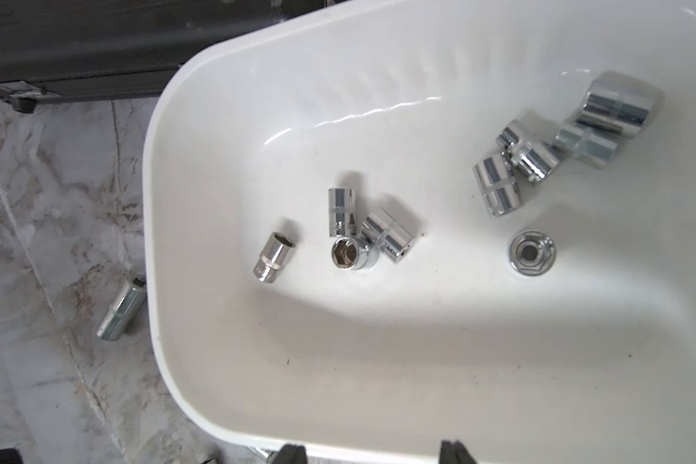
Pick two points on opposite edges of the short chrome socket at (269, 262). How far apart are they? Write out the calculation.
Physical span ≈ 3.0 cm
Opposite edges: (260, 281), (284, 236)
Span in the image = √((284 - 260)² + (281 - 236)²) = 51 px
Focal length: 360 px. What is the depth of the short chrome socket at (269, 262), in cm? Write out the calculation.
Depth = focal length × physical span / span in the image = 360 × 3.0 / 51 = 21.2 cm
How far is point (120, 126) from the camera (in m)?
0.27
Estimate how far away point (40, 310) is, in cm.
30.2
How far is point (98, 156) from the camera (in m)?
0.28
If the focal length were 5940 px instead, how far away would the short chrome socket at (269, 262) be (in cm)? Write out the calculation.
Depth = focal length × physical span / span in the image = 5940 × 3.0 / 51 = 349.4 cm
